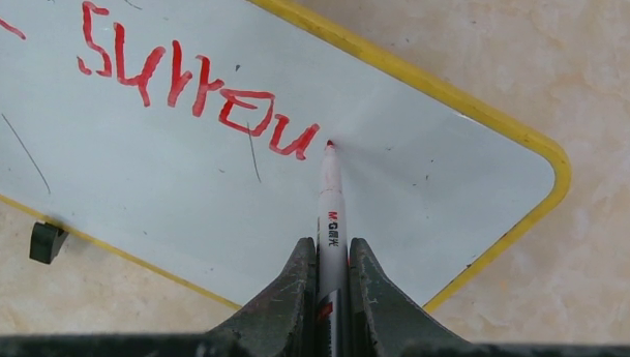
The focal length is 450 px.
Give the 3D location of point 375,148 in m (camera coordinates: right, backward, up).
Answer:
(0.025, -0.182, 0.012)

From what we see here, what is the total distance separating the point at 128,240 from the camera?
0.289 m

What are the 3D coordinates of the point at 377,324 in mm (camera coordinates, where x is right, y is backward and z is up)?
(11, -78, -26)

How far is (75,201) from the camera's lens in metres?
0.277

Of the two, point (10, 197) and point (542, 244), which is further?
point (542, 244)

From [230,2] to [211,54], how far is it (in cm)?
2.4

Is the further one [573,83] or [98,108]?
[573,83]

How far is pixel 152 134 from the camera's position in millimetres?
218

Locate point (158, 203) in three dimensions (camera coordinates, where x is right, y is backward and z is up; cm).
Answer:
(-8.5, -25.4, -1.4)

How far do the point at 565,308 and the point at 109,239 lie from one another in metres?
0.339

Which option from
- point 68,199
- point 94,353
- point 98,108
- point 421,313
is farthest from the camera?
point 68,199

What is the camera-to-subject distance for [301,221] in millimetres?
227

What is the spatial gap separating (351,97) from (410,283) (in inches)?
4.45

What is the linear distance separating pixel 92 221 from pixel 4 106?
0.083m

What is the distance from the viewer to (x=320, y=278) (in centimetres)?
11.1

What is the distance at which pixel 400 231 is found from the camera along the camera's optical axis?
0.686 ft

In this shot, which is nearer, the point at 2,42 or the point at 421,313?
the point at 421,313

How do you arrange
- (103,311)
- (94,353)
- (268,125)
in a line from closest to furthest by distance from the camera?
(94,353)
(268,125)
(103,311)

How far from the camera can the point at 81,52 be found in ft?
0.650

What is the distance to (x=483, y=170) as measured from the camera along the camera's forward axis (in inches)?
6.78

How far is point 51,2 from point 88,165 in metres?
0.090

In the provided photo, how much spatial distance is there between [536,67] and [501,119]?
0.221m

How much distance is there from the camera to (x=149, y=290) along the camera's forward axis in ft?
1.085
